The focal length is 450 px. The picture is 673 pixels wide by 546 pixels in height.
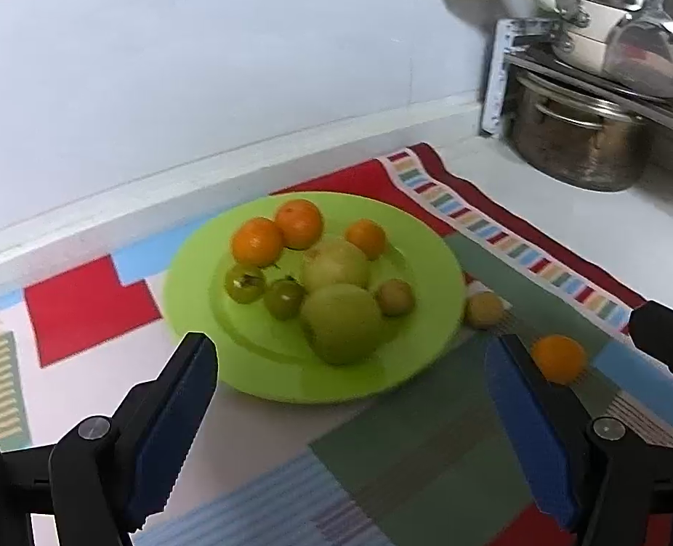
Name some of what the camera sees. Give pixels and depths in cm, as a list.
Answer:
- small brownish fruit [395, 297]: 30.4 cm
- loose orange [558, 359]: 26.0 cm
- small yellowish fruit [484, 309]: 30.1 cm
- lime green plate [204, 268]: 33.5 cm

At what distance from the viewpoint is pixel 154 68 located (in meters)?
0.302

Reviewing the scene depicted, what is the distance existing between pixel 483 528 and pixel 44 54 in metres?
0.410

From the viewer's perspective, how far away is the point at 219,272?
0.339 m

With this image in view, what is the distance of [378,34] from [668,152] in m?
0.475

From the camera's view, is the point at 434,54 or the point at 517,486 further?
the point at 434,54

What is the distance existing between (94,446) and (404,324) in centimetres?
25.0

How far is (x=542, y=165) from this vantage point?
0.490m

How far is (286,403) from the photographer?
267mm

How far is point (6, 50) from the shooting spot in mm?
221

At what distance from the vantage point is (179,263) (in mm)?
333

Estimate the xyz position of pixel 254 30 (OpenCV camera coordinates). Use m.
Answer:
(-0.072, -0.202, 0.332)

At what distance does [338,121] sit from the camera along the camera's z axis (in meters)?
0.443

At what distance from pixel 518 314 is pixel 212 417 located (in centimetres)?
23.1

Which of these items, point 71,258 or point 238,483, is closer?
point 238,483

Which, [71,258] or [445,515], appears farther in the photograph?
[71,258]

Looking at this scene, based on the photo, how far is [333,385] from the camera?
0.843 feet

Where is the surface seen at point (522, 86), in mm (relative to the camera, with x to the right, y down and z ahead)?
(228, -223, 476)
